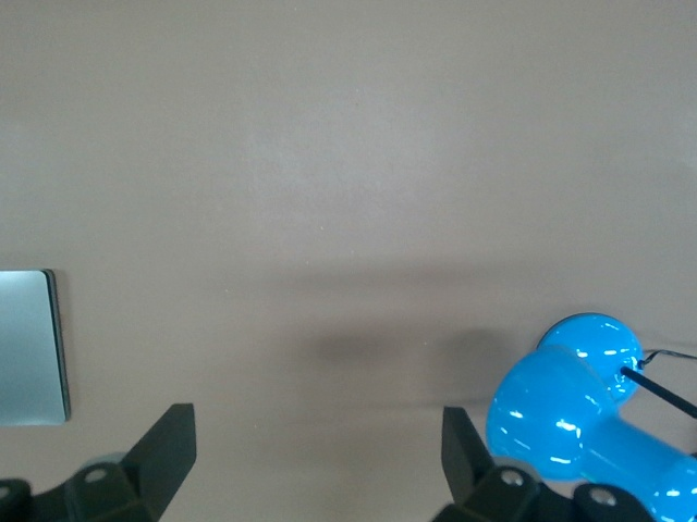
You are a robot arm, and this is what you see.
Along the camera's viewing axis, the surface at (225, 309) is 55.4cm out.
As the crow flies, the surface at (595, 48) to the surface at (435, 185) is 25.3cm.
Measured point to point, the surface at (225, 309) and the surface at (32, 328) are 25.7cm apart.
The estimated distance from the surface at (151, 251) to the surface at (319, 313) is 23.2cm.
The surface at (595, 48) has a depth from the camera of 50.8cm.
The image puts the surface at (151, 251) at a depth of 54.5cm.
